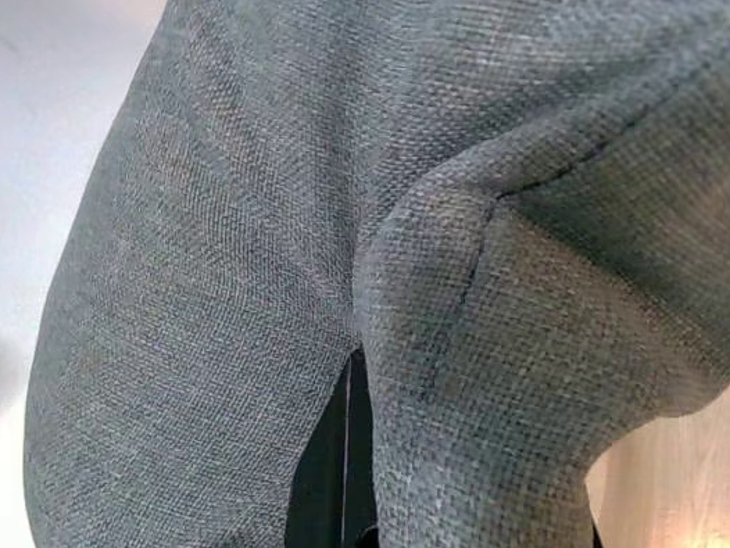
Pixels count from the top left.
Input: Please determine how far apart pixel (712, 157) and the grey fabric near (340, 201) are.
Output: 5.5cm
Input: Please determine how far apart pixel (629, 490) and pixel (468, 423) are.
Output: 76.2cm
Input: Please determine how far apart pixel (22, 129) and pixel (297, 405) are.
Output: 33.8cm
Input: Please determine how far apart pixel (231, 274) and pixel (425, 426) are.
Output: 6.5cm
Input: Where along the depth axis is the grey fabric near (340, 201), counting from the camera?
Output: 9.7cm
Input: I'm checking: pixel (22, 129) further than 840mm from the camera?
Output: no
